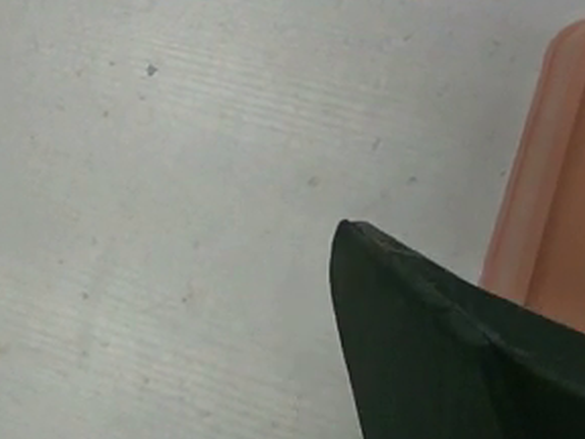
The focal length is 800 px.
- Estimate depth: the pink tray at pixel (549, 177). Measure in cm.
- 32.8 centimeters
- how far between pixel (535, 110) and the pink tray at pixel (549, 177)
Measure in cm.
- 4.3 centimeters
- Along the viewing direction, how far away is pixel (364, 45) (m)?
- 0.371 meters
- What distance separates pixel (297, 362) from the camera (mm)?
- 375 millimeters
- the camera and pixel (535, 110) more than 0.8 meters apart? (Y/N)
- N
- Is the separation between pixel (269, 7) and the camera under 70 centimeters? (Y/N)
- Y
